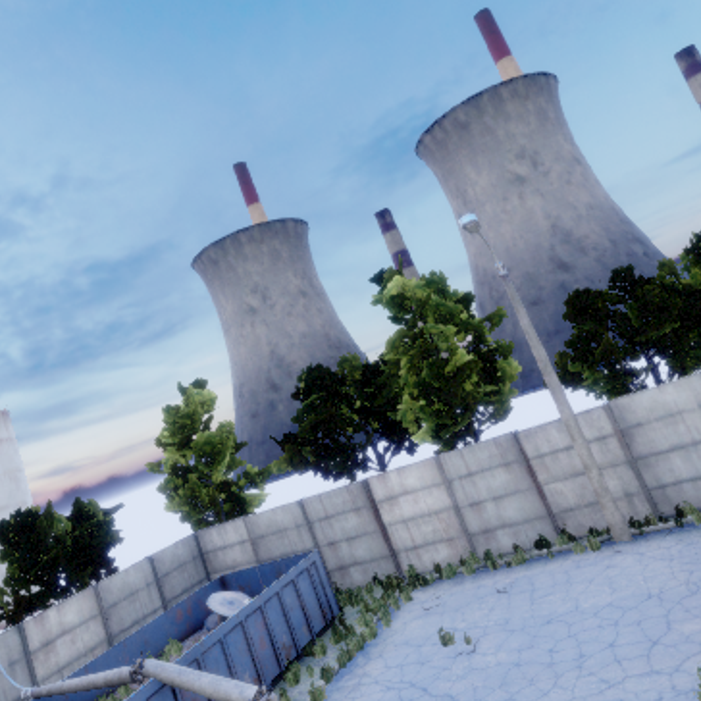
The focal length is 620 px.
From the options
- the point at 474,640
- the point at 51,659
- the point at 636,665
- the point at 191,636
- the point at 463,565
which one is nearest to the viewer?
the point at 636,665

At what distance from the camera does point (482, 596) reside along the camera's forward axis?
62.4 ft

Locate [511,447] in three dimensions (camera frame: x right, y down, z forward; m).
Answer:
(5.23, 3.18, 21.65)

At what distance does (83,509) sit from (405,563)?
515 inches

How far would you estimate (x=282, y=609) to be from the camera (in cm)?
1879

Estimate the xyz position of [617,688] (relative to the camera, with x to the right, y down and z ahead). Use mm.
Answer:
(4694, 6034, 12196)

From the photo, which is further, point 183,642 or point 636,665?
point 183,642

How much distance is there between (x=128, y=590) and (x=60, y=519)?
182 inches

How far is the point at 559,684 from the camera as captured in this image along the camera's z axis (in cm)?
1296

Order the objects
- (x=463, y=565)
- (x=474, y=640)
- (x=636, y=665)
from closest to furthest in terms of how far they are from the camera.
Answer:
(x=636, y=665) → (x=474, y=640) → (x=463, y=565)

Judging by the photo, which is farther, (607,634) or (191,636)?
(191,636)

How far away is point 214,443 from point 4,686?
43.0ft

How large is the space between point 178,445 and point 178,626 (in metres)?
9.40

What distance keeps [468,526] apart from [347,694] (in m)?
8.19

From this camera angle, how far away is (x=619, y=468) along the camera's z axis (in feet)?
66.8

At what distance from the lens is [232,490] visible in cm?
2999

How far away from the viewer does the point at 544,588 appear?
18.0 metres

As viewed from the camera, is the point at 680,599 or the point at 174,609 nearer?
the point at 680,599

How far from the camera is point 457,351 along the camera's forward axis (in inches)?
888

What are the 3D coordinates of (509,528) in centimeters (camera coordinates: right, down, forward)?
(515, 589, 2186)

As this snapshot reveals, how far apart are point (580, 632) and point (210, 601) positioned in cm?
1167

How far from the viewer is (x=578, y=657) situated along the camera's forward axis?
13726 mm

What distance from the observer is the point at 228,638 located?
16.4 m
